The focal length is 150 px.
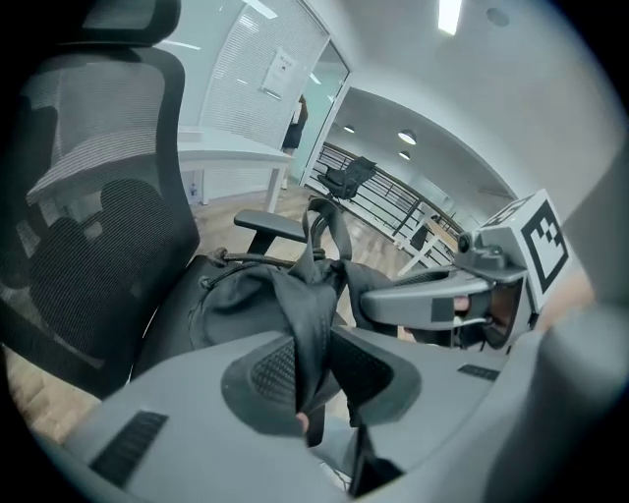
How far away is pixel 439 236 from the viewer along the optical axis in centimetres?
132.1

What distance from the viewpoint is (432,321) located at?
0.257 ft

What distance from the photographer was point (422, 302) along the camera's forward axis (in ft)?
0.278

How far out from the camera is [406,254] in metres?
2.377

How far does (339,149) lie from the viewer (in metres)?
2.432

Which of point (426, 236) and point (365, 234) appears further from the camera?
point (426, 236)

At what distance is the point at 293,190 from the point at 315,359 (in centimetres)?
266.2

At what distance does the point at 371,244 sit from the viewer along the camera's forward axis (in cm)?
209.4

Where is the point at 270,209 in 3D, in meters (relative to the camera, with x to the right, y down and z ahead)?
(-0.268, -0.260, 0.865)

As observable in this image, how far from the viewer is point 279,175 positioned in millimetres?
733

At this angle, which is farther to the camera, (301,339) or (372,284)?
(372,284)

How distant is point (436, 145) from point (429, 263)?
4.158 meters

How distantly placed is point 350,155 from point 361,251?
1.881 metres

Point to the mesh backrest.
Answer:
(99, 246)

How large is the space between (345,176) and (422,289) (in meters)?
2.285

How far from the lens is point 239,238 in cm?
117.3

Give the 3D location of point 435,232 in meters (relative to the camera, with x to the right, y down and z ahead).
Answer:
(1.349, -0.222, 1.377)
